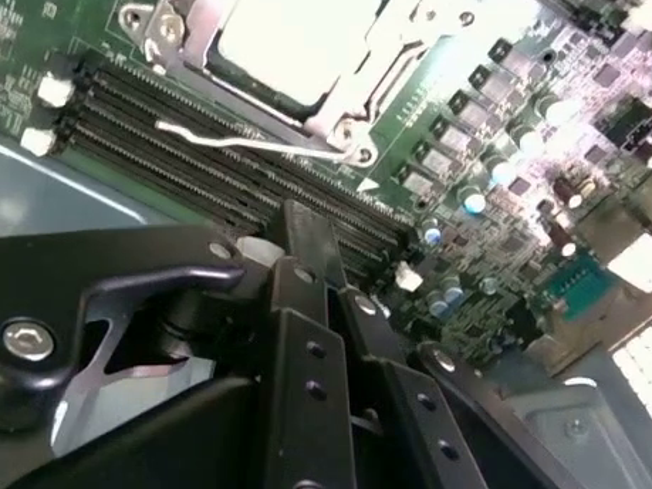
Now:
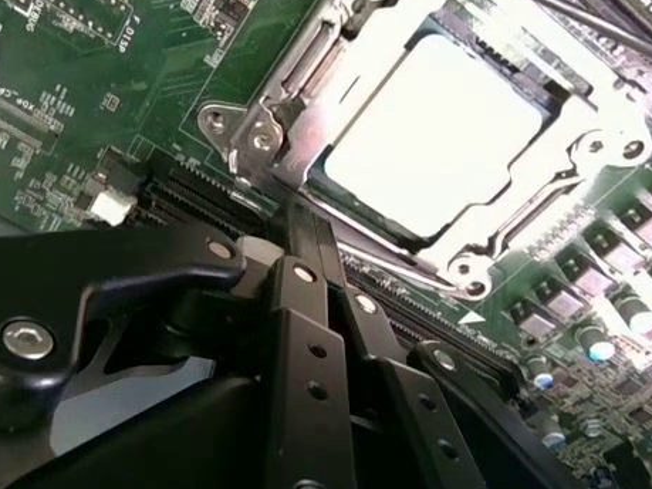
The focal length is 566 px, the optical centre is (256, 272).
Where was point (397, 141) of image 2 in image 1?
[271, 21]
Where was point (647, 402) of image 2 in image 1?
[531, 258]
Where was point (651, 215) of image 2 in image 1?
[488, 74]
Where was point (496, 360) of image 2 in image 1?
[394, 223]
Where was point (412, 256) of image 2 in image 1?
[303, 126]
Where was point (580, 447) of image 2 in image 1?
[484, 308]
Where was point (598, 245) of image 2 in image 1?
[456, 107]
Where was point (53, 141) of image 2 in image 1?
[9, 47]
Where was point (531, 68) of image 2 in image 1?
out of view
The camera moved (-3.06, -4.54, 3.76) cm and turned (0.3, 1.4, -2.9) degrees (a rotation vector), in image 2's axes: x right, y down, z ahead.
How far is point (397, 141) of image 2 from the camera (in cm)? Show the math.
In image 1: (271, 21)
Lens distortion: small
With the camera's turn undone = (271, 21) rotated by (-0.3, -1.4, 2.9) degrees = (270, 25)
Shift in x = 270 - 397 = -127 px
Pixels from centre = 270 - 256 = 14 px
Depth = (focal length * move right - pixels from centre * move ahead) / shift = (566 * (-3.06) - 14 * 3.76) / (-127) = (-1731.96 - 52.64) / (-127) = -1784.6 / (-127) = 14.1 cm
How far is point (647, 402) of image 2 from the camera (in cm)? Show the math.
In image 1: (531, 258)
Lens distortion: small
With the camera's turn undone = (531, 258) rotated by (-0.3, -1.4, 2.9) degrees = (514, 275)
Shift in x = 514 - 647 = -133 px
Pixels from centre = 514 - 256 = 258 px
Depth = (focal length * move right - pixels from centre * move ahead) / shift = (566 * (-3.06) - 258 * 3.76) / (-133) = (-1731.96 - 970.08) / (-133) = -2702.04 / (-133) = 20.3 cm
